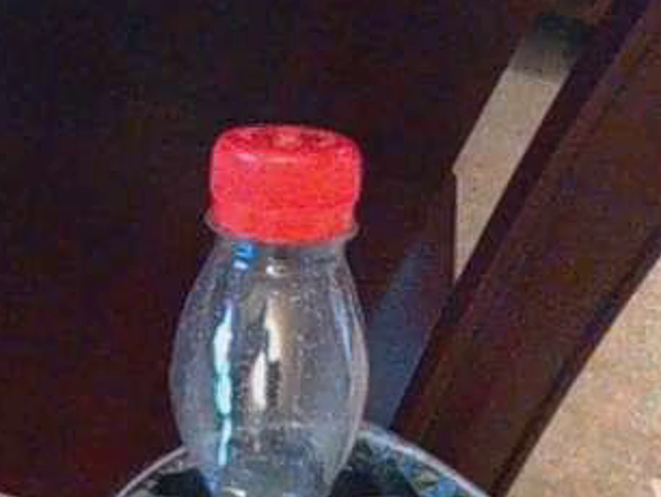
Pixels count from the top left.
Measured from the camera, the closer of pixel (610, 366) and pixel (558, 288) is pixel (558, 288).
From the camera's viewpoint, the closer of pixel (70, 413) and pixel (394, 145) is pixel (70, 413).
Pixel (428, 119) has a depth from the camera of 80 cm.
